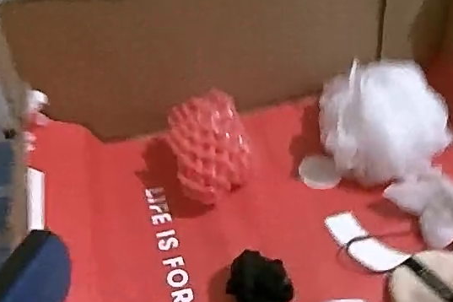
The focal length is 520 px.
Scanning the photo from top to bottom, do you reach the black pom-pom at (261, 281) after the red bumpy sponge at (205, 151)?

yes

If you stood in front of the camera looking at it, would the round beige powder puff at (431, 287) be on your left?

yes

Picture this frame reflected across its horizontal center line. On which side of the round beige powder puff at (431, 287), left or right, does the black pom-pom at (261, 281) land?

left

